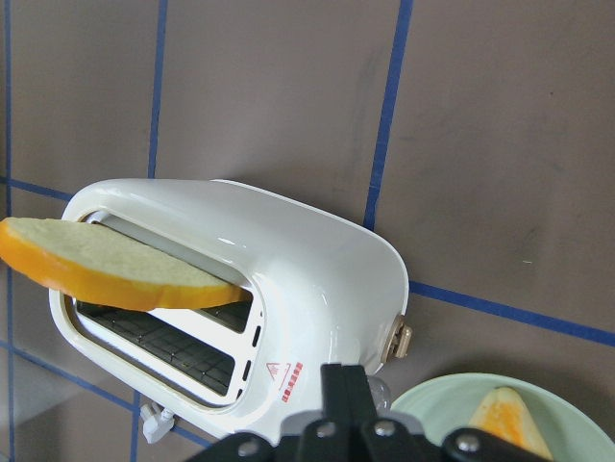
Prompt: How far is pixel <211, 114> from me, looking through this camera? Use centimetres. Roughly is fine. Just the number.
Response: 43

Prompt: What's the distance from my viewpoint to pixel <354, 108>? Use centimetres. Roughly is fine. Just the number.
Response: 37

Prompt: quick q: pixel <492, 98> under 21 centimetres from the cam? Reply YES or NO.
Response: NO.

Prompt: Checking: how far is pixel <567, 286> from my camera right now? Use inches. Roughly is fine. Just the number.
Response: 13

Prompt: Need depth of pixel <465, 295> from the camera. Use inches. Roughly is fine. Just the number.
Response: 14

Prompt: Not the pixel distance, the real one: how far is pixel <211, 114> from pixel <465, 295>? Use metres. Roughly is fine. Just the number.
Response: 0.29

